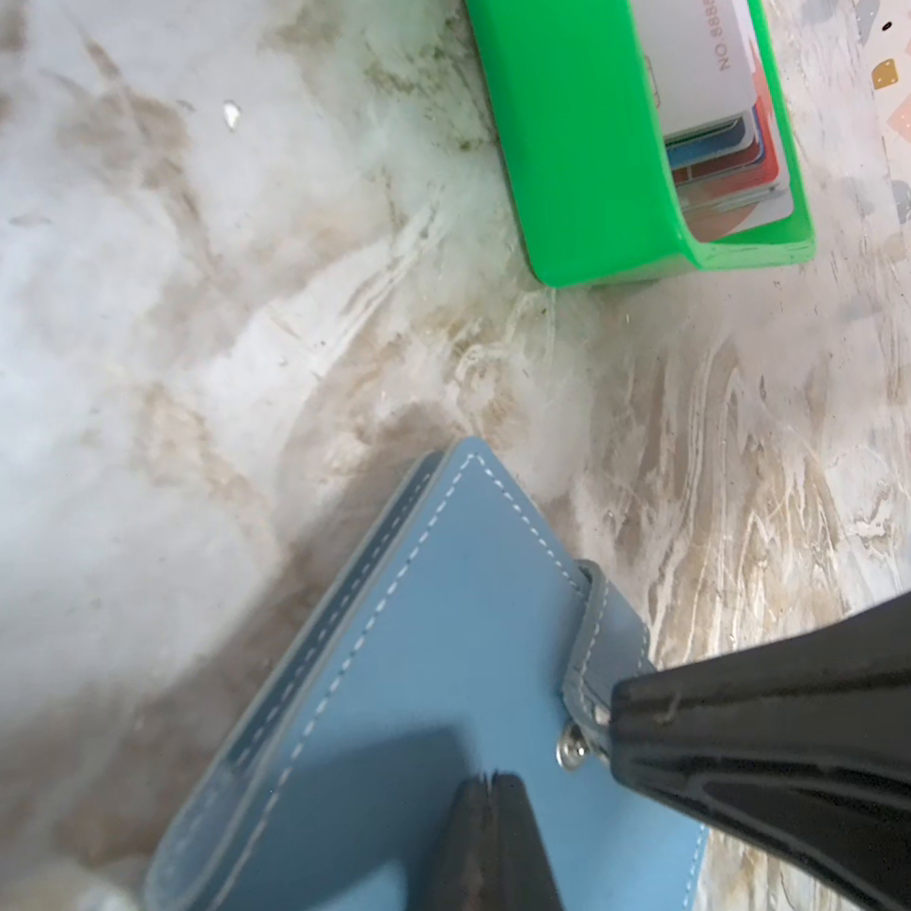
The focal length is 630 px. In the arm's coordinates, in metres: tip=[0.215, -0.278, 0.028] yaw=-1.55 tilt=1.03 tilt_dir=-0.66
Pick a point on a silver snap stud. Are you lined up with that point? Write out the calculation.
Silver snap stud: pixel (570, 749)
Going straight down, the gripper lands at: (419, 792)
Offset right in the image ≈ 0.013 m
Offset up in the image ≈ 0.007 m
Image right, in the arm's axes = (cos(yaw), sin(yaw)) = (cos(-1.55), sin(-1.55)) = (0.021, -1.000)
Image up, in the arm's axes = (-sin(yaw), cos(yaw)) = (1.000, 0.021)
Move = offset right × image right + offset up × image up = 0.013 × (0.021, -1.000) + 0.007 × (1.000, 0.021) = (0.007, -0.013) m
Target = tip + move = (0.215, -0.278) + (0.007, -0.013) = (0.222, -0.291) m
Distance to move = √(0.007² + (-0.013)²) = 0.015 m
Lined up (within 0.02 m)? 0.015 < 0.02, so yes
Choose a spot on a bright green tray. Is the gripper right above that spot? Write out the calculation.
Bright green tray: pixel (533, 60)
Going straight down, the gripper lands at: (419, 792)
Offset right in the image ≈ 0.009 m
Offset up in the image ≈ 0.132 m
Image right, in the arm's axes = (cos(yaw), sin(yaw)) = (cos(-1.55), sin(-1.55)) = (0.021, -1.000)
Image up, in the arm's axes = (-sin(yaw), cos(yaw)) = (1.000, 0.021)
Move = offset right × image right + offset up × image up = 0.009 × (0.021, -1.000) + 0.132 × (1.000, 0.021) = (0.132, -0.006) m
Target = tip + move = (0.215, -0.278) + (0.132, -0.006) = (0.347, -0.284) m
Distance to move = √(0.132² + (-0.006)²) = 0.132 m
Lined up (within 0.02 m)? 0.132 ≥ 0.02, so no
